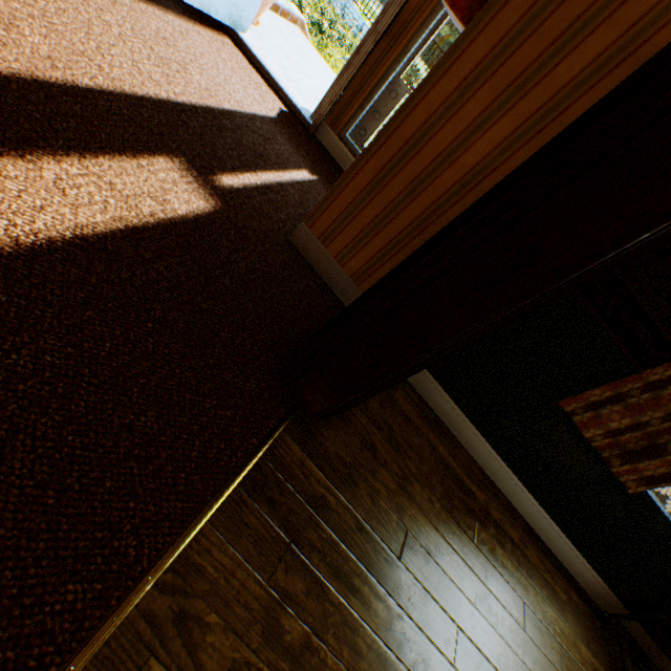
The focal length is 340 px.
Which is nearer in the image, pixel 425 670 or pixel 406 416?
pixel 425 670

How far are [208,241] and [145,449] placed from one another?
109cm

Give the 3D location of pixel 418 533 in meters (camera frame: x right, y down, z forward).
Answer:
(0.43, 1.01, 1.72)

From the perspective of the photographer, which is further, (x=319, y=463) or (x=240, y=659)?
(x=319, y=463)

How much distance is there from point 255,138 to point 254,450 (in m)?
2.43

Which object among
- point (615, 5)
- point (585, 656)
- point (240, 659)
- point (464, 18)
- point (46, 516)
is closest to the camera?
point (46, 516)

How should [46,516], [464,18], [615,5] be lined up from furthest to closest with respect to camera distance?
1. [464,18]
2. [615,5]
3. [46,516]

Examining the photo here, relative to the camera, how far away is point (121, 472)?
1.04 meters

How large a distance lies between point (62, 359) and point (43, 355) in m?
0.05

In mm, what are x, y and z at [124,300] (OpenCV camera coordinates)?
(-830, -138, 1318)

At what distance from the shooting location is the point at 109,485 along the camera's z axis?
101 centimetres

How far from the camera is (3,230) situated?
3.82 feet

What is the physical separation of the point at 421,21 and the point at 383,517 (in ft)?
12.2

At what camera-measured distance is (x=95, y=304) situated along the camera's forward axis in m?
1.24

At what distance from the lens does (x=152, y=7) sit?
2635 mm

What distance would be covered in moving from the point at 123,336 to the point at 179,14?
3273 millimetres

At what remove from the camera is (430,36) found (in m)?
2.89

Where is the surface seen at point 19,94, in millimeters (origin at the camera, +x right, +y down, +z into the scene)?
(-1385, -1054, 1470)

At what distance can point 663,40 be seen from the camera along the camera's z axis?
1.24 meters

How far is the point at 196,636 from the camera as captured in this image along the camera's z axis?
0.96 meters

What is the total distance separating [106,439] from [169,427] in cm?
19

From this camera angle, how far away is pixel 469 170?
65.9 inches

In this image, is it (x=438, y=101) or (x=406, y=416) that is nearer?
(x=438, y=101)
